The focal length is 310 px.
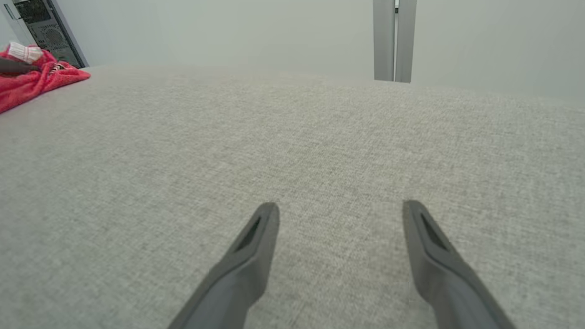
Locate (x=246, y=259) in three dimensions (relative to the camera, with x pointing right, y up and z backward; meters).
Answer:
(-0.012, -0.025, -0.083)

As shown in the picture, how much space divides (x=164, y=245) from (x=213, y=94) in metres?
0.172

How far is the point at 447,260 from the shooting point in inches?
2.94

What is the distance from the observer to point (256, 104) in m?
0.240

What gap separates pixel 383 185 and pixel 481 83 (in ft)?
1.646

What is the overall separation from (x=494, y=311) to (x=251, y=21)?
744 millimetres

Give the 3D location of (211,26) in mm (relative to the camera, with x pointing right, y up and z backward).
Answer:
(-187, 324, -773)

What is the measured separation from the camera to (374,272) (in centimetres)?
10.0

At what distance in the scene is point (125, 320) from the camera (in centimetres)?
10.4

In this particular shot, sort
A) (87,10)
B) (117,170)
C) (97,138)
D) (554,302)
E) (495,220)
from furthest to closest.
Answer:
(87,10) > (97,138) > (117,170) > (495,220) > (554,302)

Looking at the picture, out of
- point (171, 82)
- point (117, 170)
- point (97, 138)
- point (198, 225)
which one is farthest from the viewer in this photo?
point (171, 82)

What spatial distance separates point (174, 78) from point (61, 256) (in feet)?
0.777

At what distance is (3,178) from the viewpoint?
20.7 centimetres

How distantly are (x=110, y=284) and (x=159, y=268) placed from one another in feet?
0.059

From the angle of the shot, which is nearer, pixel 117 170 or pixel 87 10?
pixel 117 170

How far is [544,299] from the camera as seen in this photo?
3.20 inches

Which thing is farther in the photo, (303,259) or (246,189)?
(246,189)

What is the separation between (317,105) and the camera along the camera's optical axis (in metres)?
0.225

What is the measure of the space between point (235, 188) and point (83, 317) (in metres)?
0.074

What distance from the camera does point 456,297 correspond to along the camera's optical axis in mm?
65

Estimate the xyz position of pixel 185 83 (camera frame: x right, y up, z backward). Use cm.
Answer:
(-10.0, 7.6, -31.3)

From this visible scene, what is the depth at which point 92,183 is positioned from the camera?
179 millimetres

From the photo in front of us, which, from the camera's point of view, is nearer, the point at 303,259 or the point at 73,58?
the point at 303,259
